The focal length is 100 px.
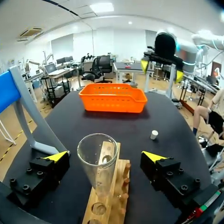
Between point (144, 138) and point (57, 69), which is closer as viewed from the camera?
point (144, 138)

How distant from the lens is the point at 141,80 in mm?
3683

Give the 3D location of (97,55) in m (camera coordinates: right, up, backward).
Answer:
(-0.692, 2.935, -4.427)

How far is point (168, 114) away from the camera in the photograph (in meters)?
0.433

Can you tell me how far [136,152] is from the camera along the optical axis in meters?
0.269

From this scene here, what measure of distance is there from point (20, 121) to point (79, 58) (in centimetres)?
557.0

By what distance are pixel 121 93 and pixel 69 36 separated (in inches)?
230.92

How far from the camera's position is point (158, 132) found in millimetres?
333

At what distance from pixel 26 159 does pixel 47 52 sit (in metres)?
6.572

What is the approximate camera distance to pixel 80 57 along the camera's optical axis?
15.173 ft

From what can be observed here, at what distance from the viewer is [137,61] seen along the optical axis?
14.516 feet

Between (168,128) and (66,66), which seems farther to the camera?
(66,66)

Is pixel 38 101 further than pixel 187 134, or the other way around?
pixel 38 101

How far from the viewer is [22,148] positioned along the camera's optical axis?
0.785 feet

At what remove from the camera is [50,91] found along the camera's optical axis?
2.096 metres

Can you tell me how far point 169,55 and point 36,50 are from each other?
615.5 centimetres

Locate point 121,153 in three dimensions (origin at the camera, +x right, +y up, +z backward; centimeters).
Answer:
(2.8, -11.8, -26.7)

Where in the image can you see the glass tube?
(98, 163)
